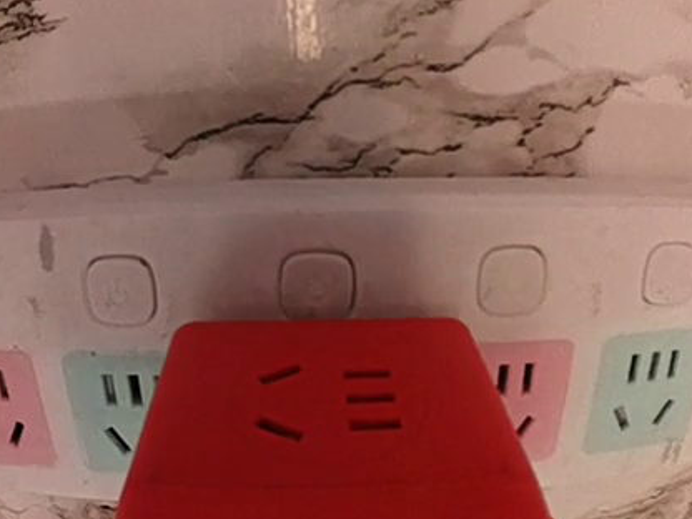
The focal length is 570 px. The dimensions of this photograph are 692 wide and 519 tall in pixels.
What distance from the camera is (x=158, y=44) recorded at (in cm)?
12.9

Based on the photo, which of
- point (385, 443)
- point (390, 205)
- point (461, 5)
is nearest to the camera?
point (385, 443)

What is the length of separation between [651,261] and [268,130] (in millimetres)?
96

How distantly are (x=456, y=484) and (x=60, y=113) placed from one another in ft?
0.412

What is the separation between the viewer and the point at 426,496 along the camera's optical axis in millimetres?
70

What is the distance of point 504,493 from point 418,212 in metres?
0.058

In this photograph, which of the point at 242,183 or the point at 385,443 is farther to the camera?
the point at 242,183

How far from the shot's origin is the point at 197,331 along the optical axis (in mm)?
105

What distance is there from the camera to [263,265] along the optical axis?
0.114 m

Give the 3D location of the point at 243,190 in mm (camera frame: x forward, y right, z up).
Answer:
(120, -22, 15)

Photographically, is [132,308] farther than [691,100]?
No

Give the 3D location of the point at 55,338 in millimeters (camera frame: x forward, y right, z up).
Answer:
(117, -65, -18)

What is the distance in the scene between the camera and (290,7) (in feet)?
0.423

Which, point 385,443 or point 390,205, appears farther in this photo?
point 390,205

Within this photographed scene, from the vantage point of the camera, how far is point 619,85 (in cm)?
13.9

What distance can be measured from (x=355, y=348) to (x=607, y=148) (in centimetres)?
9.4

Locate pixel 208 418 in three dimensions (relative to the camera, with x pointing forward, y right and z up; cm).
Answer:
(8.3, -2.1, -2.4)

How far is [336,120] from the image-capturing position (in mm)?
138

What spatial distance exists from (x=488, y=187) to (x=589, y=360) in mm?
48

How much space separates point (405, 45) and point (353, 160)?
0.103 feet

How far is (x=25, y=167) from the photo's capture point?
0.442ft

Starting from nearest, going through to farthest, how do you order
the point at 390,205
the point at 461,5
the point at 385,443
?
the point at 385,443 → the point at 390,205 → the point at 461,5

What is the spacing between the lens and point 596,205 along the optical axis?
115 millimetres
